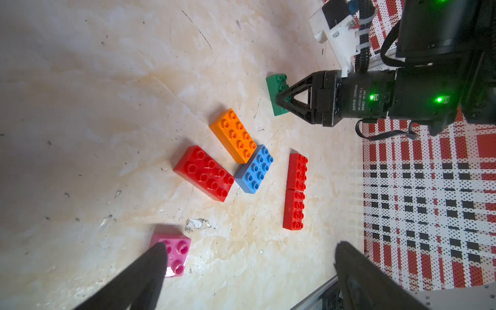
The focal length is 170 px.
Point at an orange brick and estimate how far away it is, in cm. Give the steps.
Position in the image: (228, 128)
Edge pixels: (219, 116), (250, 156)
Size in pixels = √((250 − 219)² + (156 − 116)²) = 51 px
True size ≈ 6.4 cm
Depth = focal length × true size ÷ size in pixels = 170 × 6.4 ÷ 51 = 21.3 cm
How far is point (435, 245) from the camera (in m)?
0.546
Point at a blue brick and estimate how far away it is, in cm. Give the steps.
Position in the image: (250, 175)
Edge pixels: (242, 188), (267, 150)
Size in pixels = √((267 − 242)² + (188 − 150)²) = 45 px
True size ≈ 6.6 cm
Depth = focal length × true size ÷ size in pixels = 170 × 6.6 ÷ 45 = 24.9 cm
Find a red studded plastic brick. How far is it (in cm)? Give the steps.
Position in the image: (297, 177)
Edge pixels: (295, 189), (299, 154)
Size in pixels = √((299 − 295)² + (189 − 154)²) = 35 px
True size ≈ 6.2 cm
Depth = focal length × true size ÷ size in pixels = 170 × 6.2 ÷ 35 = 30.1 cm
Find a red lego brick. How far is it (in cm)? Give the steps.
Position in the image: (197, 167)
Edge pixels: (197, 187), (215, 161)
Size in pixels = √((215 − 197)² + (187 − 161)²) = 32 px
True size ≈ 3.3 cm
Depth = focal length × true size ÷ size in pixels = 170 × 3.3 ÷ 32 = 17.5 cm
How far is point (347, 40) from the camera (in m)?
0.218
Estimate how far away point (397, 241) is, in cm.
61.3
